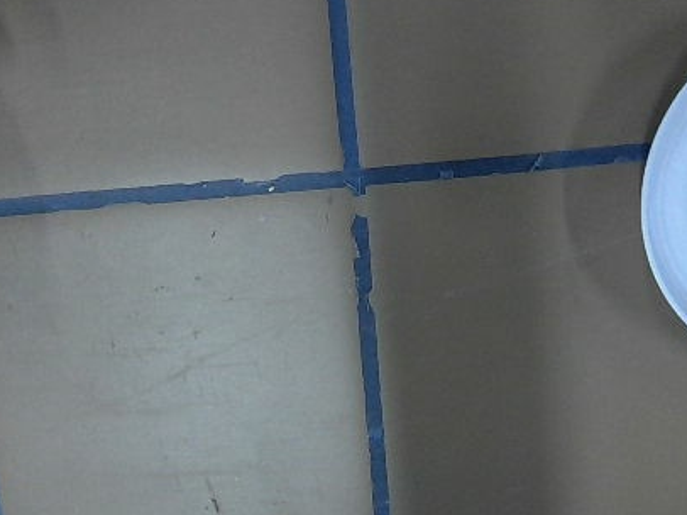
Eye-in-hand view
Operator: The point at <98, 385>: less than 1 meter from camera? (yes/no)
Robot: Yes.
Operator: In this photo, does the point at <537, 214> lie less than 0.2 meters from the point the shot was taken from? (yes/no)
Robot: No.
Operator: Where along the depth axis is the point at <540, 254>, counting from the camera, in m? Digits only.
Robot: 0.46
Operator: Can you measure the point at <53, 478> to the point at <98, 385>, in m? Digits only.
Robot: 0.07
